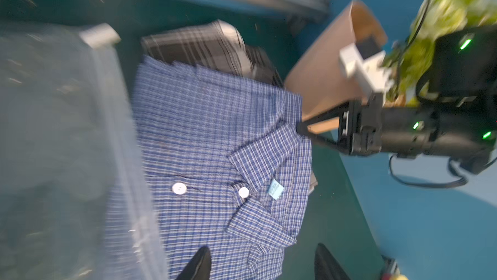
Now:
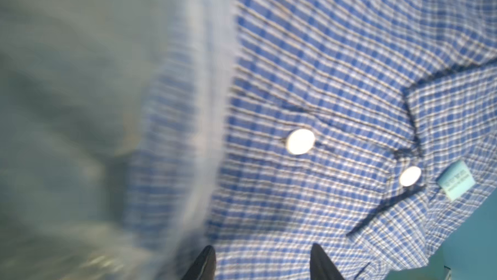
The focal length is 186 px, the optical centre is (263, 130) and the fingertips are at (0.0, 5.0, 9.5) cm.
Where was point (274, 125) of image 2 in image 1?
[164, 184]
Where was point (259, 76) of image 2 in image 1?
[154, 168]
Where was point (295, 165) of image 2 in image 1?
[181, 199]
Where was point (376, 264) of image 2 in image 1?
[256, 247]
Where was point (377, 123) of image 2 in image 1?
[217, 172]
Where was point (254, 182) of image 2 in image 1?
[162, 210]
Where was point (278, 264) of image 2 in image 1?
[188, 255]
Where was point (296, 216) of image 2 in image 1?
[190, 224]
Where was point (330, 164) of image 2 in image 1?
[199, 195]
